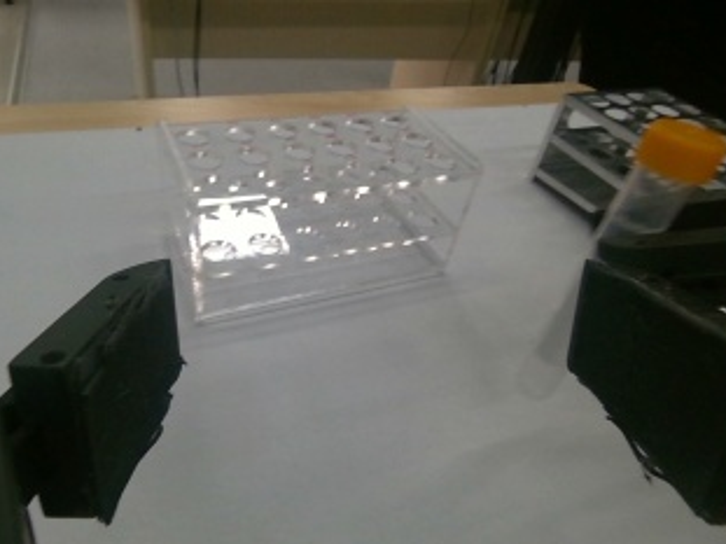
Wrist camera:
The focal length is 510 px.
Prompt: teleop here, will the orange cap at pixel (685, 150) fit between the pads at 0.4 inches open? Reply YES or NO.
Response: NO.

